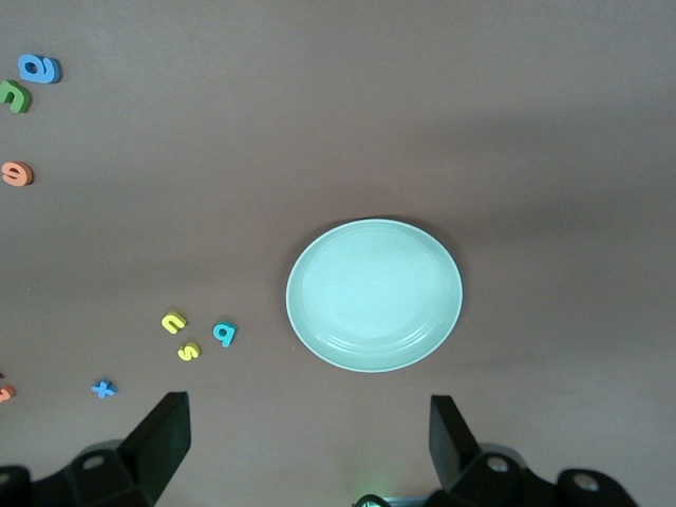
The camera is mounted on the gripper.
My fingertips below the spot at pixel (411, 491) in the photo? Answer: no
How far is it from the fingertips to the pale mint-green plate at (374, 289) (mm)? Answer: 320 mm
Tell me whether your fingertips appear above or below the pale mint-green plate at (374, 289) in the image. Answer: below
